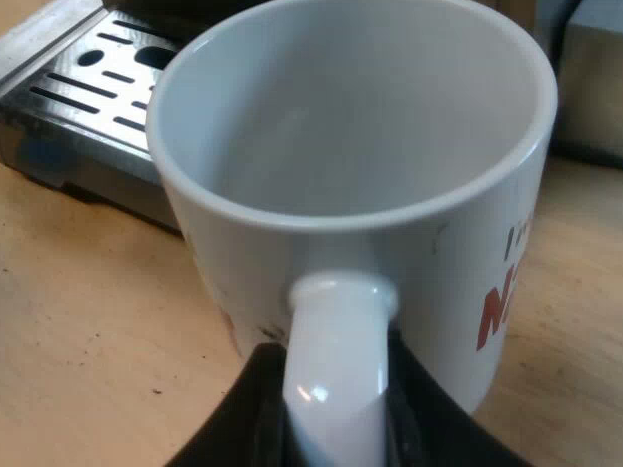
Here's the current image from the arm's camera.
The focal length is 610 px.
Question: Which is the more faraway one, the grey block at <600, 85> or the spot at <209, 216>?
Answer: the grey block at <600, 85>

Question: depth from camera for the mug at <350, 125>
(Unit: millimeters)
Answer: 171 millimetres

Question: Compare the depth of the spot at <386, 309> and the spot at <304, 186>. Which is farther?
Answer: the spot at <304, 186>

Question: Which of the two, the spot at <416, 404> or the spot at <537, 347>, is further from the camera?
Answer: the spot at <537, 347>

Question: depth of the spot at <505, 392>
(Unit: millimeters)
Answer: 276 millimetres

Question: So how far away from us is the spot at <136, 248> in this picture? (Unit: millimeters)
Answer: 374 millimetres

